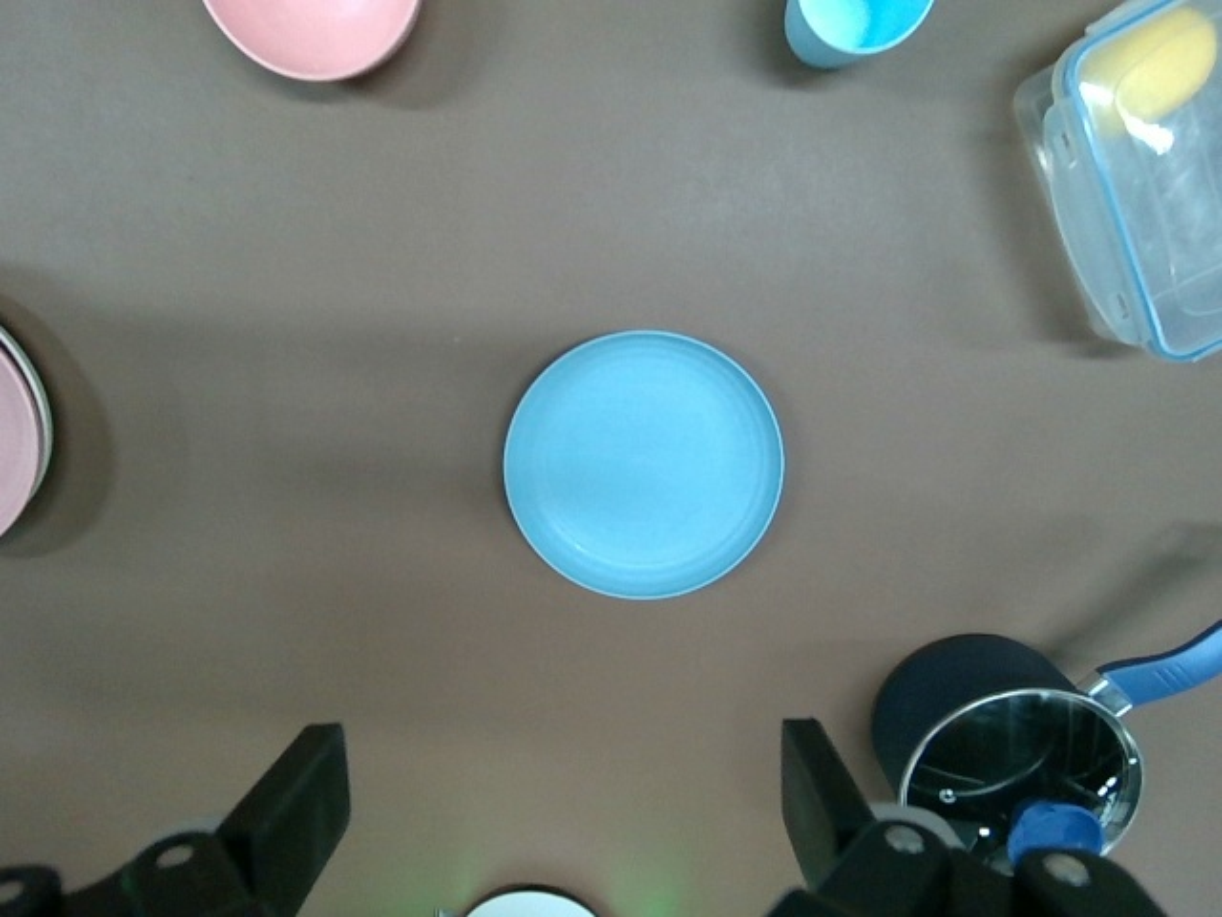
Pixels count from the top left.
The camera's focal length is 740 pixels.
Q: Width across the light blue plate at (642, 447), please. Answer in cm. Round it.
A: 20 cm
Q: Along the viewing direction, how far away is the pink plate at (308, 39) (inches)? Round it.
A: 19 in
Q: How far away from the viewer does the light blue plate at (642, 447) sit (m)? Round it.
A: 0.54 m
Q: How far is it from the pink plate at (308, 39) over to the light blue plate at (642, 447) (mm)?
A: 347 mm
